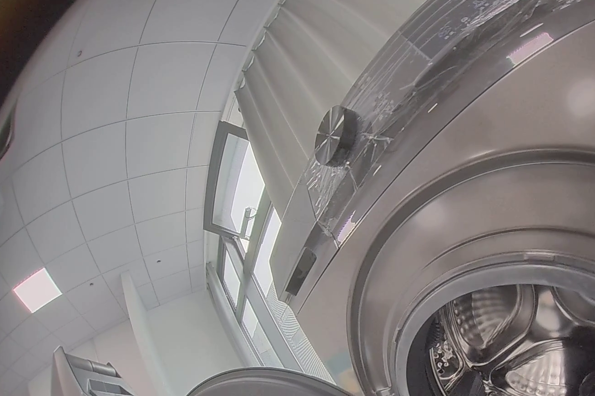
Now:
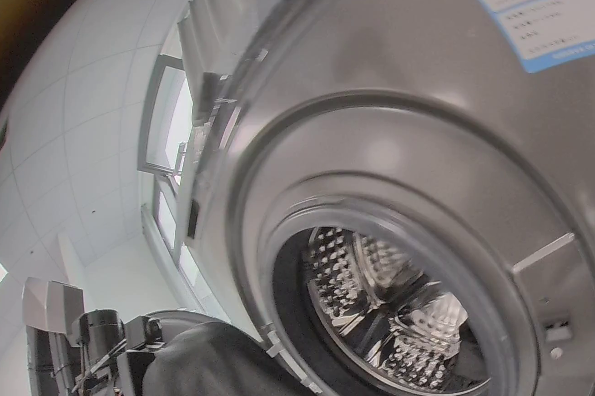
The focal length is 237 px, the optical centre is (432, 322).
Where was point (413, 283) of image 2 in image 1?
[513, 344]
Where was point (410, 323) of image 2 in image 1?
[505, 385]
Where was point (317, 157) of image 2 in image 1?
[517, 209]
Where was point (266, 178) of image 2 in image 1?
[430, 228]
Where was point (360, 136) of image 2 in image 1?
[580, 191]
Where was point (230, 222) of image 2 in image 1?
[360, 276]
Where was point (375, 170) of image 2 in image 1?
[594, 227]
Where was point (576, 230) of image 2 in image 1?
out of view
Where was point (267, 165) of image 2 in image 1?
[434, 214]
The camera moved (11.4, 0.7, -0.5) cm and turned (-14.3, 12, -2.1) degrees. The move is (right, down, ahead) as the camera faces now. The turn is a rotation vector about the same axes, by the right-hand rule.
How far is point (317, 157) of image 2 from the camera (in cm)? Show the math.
Same point in image 1: (517, 209)
Lens distortion: too large to triangulate
Depth: about 13.8 cm
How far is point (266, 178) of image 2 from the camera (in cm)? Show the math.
Same point in image 1: (430, 228)
Lens distortion: too large to triangulate
Depth: about 16.6 cm
